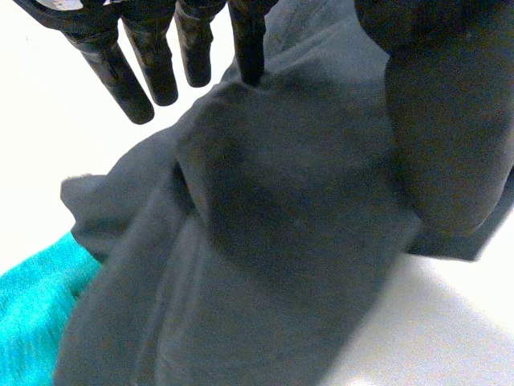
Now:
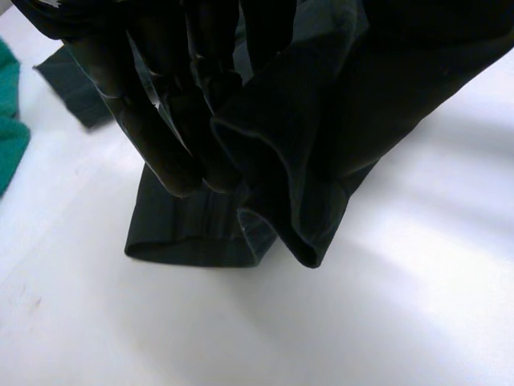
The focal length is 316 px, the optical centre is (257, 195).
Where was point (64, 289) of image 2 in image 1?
out of view
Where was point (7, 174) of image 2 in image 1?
out of view
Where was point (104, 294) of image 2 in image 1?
out of view
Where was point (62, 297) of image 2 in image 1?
out of view
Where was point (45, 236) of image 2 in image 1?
out of view
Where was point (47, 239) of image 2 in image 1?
out of view
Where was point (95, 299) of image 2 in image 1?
out of view
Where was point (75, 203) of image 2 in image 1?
out of view
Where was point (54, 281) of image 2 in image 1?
out of view
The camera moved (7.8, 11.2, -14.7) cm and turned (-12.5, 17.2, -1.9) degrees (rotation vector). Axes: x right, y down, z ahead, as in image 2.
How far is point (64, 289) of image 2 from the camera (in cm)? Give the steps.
In image 1: out of view, so can't triangulate
Depth: about 25.2 cm
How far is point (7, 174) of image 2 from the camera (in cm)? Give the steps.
In image 1: out of view, so can't triangulate
Depth: about 32.7 cm
